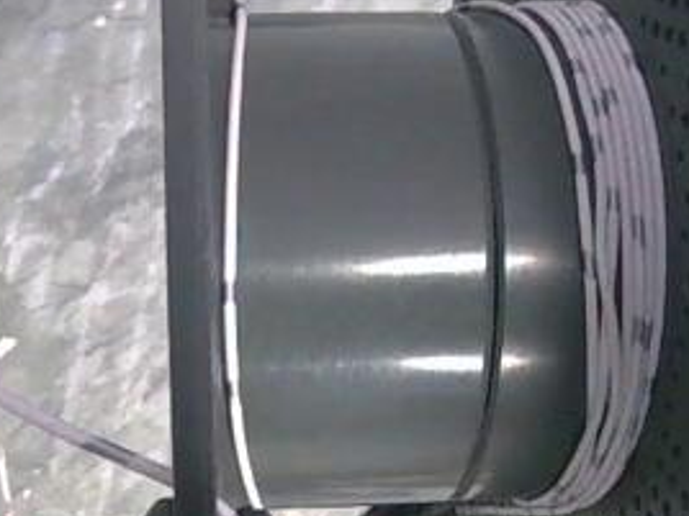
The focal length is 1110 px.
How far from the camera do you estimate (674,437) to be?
14.7 centimetres

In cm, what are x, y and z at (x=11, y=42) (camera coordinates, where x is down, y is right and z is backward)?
(-7.2, -11.3, -38.0)

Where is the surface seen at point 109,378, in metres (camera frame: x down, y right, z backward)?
(0.049, -0.095, -0.439)

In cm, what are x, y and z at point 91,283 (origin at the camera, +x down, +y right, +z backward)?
(1.0, -9.8, -42.3)

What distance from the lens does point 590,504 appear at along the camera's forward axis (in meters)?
0.167

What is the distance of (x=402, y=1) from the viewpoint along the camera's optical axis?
1.821 feet

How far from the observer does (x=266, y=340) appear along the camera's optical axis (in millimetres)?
142

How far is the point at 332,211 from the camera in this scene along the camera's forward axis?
0.142 metres

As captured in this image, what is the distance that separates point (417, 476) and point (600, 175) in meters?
0.049

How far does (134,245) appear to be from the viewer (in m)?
0.439

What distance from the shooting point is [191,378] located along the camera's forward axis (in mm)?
90

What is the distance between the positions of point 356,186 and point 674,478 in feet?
0.188

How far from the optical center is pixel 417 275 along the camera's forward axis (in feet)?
0.477

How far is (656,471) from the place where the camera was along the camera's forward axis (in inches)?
5.97
